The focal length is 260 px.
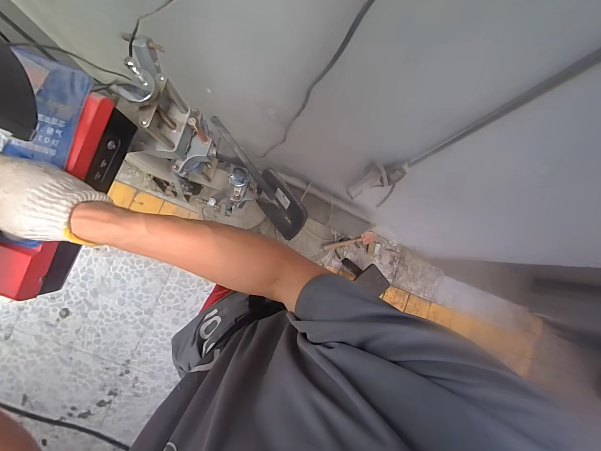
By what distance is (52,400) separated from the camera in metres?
1.331

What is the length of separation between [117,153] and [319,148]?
0.682m

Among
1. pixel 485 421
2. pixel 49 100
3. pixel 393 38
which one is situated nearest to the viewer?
pixel 485 421

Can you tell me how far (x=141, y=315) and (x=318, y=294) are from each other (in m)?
1.483

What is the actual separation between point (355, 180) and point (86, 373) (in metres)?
1.667

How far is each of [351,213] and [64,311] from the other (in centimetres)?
157.7

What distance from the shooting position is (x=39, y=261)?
13.86 inches

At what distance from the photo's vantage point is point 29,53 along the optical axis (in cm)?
33.2

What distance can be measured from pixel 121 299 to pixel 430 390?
1.638 meters

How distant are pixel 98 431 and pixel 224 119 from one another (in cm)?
168.5

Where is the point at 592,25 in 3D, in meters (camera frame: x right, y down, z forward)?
(0.355, -0.243, 0.315)

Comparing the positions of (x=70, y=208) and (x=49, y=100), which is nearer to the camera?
(x=70, y=208)

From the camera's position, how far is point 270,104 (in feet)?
2.656

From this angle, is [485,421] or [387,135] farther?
[387,135]

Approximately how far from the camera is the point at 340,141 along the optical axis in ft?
2.893

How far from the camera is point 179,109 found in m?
0.576

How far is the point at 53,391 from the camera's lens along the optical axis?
1.337 meters

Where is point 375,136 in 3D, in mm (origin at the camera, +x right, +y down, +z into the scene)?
(223, -263, 765)

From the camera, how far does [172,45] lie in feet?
2.313

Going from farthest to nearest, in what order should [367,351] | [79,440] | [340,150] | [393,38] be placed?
[79,440] → [340,150] → [393,38] → [367,351]

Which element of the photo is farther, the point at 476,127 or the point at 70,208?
the point at 476,127

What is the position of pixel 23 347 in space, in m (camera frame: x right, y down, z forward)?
(-1.431, 0.630, 1.343)

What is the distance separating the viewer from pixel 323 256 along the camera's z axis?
1500mm
